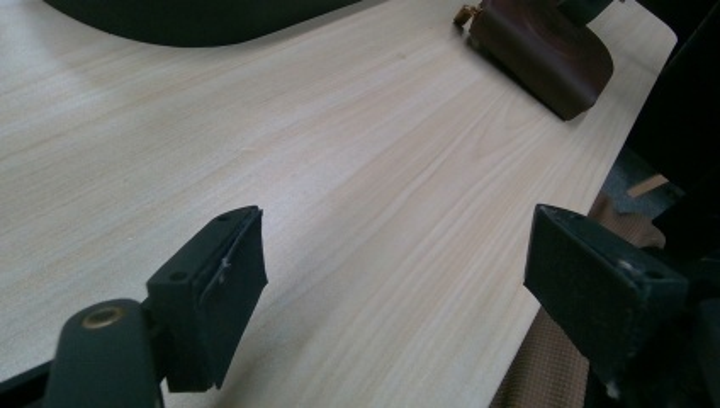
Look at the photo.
distance point column 590, row 337 and point column 28, row 199
[A] 0.8 inches
[B] 3.3 inches
[C] 1.6 inches
[D] 6.8 inches

D

How much distance lies between point column 282, row 62 and point column 562, row 199, point to point?
[A] 14.7 inches
[B] 7.1 inches

B

How far back from the lens is point column 28, row 199?
[A] 5.0 inches
[B] 8.7 inches

A

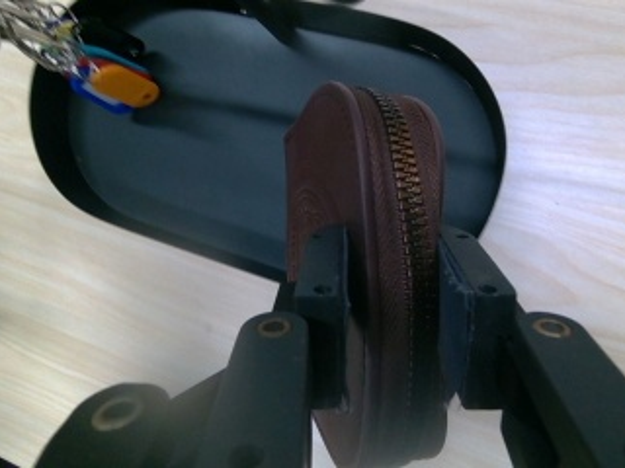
distance point column 104, row 379 and point column 489, row 203
[A] 11.1 inches
[B] 42.8 inches
[C] 21.8 inches

A

How much distance lies between point column 16, row 231 and point column 541, row 24, point to point?
[A] 9.0 inches
[B] 14.8 inches

B

How far back from the lens is point column 489, row 203?
[A] 18.2 inches
[B] 9.0 inches

B

